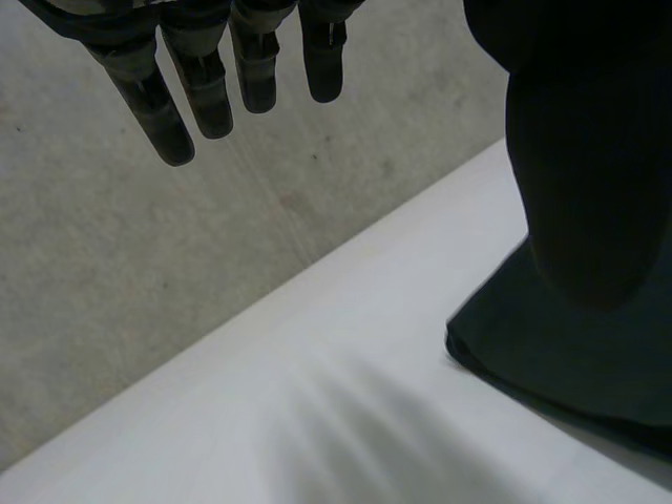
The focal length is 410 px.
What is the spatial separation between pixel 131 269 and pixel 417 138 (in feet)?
1.732

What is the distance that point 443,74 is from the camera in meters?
0.766

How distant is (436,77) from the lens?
761mm

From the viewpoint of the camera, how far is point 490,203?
1.691 feet

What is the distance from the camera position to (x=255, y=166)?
649 mm

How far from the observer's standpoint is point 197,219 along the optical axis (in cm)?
62.2

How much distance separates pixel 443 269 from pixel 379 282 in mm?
81

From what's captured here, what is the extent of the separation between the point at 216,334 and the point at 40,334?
232 millimetres

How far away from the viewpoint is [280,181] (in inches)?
26.20

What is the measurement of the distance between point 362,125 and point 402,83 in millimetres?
113

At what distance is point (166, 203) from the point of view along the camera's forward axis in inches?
23.77

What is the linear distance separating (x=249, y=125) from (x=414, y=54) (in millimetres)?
334

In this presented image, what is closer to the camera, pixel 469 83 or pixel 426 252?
pixel 426 252

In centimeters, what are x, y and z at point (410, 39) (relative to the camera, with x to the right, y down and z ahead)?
(13.1, -38.8, 73.4)

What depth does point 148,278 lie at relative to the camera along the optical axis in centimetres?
60.2

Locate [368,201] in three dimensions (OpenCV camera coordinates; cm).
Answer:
(5.5, -9.6, 72.6)

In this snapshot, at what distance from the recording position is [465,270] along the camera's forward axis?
0.392 m

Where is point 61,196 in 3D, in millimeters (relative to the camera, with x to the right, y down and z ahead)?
(-374, -80, 554)

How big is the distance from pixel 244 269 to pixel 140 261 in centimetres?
15.1

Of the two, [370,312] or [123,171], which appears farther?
[123,171]

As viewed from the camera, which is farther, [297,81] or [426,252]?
[297,81]
